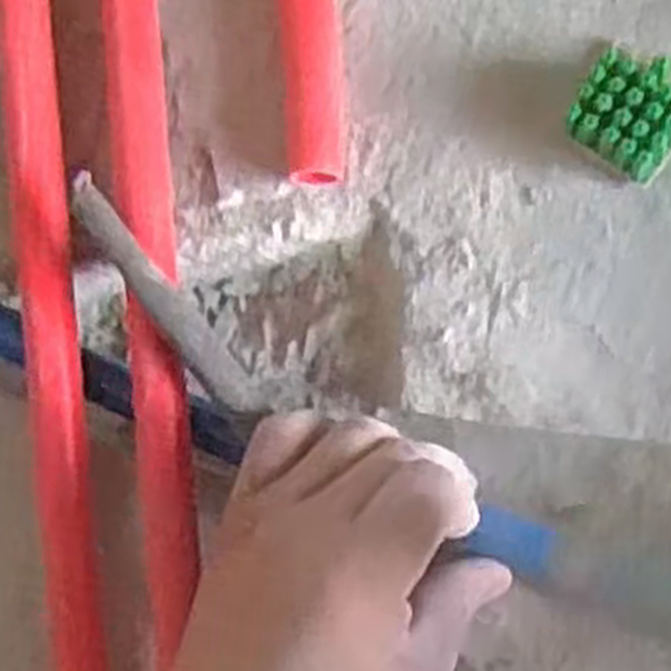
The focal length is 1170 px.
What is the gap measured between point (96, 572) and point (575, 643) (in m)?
0.188

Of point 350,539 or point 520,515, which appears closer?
point 350,539

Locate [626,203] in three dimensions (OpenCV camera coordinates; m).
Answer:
(0.109, -0.049, 0.437)

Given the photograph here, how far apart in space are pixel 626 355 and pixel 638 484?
0.056 meters

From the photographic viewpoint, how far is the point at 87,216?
0.432 m

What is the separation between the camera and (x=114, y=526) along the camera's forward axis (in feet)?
1.529

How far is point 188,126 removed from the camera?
0.467 m

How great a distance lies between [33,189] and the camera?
18.07 inches

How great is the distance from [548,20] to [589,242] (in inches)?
3.35

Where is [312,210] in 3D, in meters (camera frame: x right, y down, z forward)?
(-0.008, -0.048, 0.460)

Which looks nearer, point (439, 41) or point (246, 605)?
point (246, 605)

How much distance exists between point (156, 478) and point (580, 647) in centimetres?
17.4

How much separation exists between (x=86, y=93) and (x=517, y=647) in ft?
0.908

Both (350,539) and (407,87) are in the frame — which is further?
(407,87)

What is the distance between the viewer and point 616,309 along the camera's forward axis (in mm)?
438

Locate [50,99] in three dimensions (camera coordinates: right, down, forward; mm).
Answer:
(-110, -90, 467)

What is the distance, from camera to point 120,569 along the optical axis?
459mm

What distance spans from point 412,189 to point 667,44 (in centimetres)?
10.8

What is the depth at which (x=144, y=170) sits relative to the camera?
0.453 metres

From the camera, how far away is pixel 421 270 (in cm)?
45.0

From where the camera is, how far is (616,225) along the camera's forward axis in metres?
0.438
